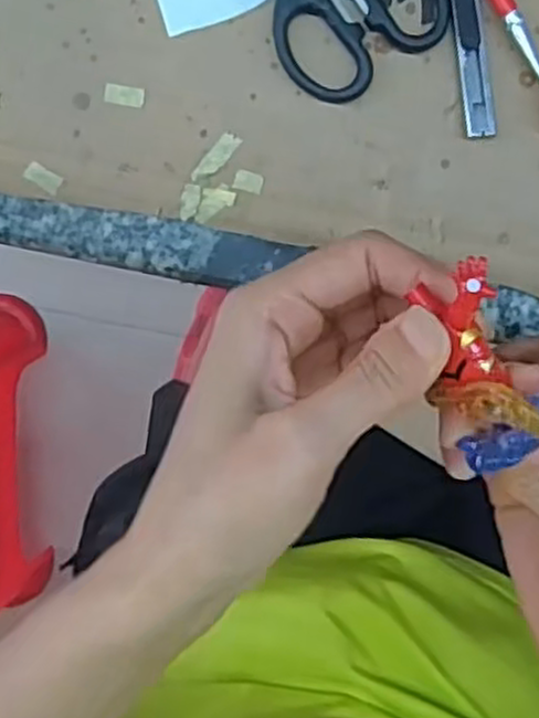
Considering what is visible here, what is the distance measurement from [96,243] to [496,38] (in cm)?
18.0

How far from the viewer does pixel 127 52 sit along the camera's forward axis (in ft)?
1.026

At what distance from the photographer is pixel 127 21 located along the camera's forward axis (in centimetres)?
31.1

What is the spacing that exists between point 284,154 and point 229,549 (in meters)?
0.159

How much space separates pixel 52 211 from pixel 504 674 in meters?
0.279

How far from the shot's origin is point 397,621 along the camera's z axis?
38.2 centimetres

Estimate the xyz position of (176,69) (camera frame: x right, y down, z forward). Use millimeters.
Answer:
(-37, -116, 312)

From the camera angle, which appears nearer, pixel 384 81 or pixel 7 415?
pixel 384 81

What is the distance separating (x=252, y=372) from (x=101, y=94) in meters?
0.151

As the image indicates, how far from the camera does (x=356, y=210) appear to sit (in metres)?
0.318

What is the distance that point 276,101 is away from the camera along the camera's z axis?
31.1 centimetres

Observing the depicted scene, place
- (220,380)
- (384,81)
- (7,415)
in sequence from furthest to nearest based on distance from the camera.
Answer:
(7,415) > (384,81) > (220,380)

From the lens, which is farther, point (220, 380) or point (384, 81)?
point (384, 81)

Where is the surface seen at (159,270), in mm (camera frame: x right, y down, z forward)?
(-45, -38, 335)

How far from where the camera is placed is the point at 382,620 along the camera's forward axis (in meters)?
0.380

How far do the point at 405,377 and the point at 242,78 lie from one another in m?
0.153

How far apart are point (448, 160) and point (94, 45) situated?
0.488 ft

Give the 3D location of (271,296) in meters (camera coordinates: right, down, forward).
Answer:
(0.000, -0.019, 0.238)

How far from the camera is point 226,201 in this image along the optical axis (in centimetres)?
32.0

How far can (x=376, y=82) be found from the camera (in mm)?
307

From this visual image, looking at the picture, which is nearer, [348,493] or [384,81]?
[384,81]

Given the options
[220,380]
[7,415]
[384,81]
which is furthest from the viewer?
[7,415]

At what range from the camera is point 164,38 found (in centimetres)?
31.0
